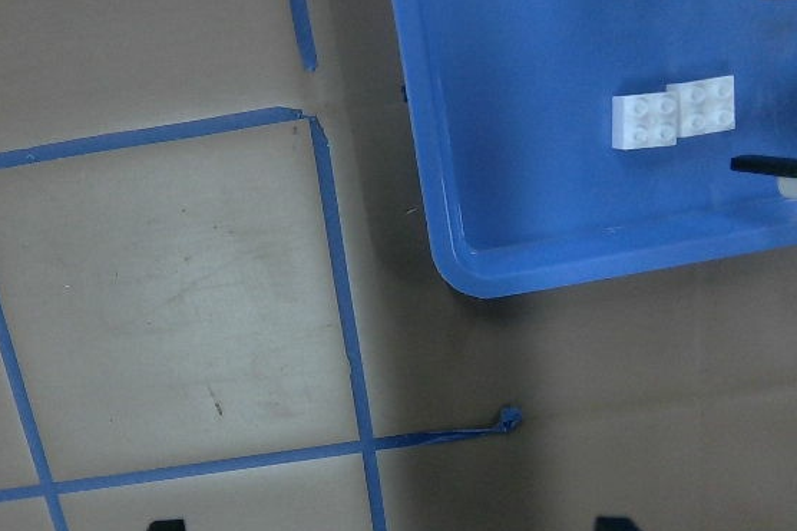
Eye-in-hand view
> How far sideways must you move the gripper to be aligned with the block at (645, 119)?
Right: 17.0 cm.
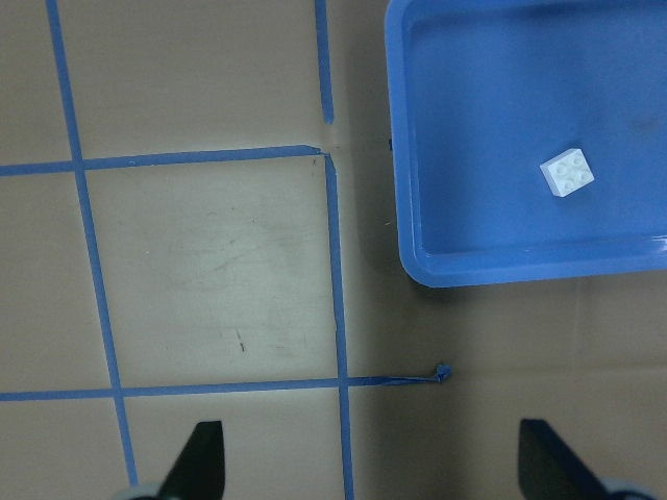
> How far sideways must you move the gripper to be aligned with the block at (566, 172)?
Right: 19.1 cm.
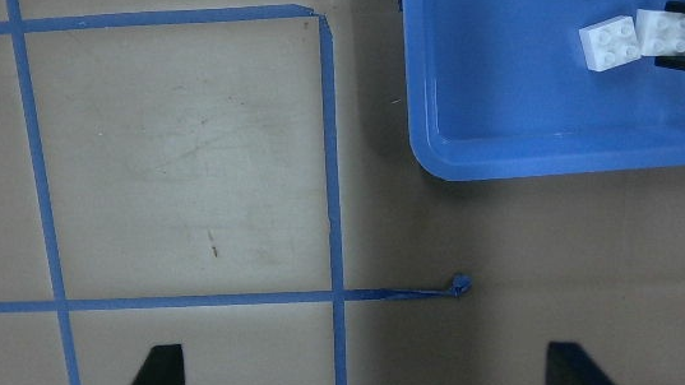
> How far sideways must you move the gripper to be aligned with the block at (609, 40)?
Right: 19.3 cm.
